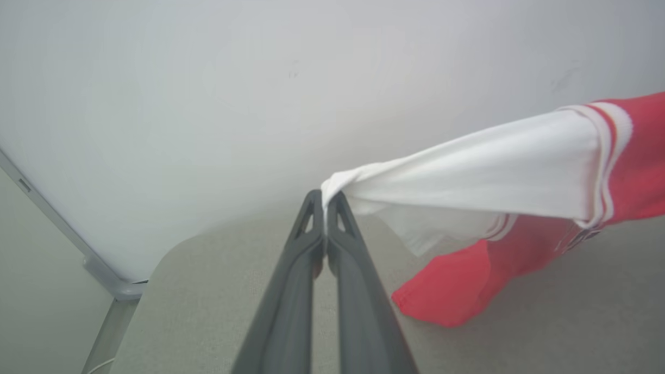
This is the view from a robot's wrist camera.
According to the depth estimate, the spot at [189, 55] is 539 mm from the camera.
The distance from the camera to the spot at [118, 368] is 373 mm.
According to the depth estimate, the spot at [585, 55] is 625 mm from the camera.
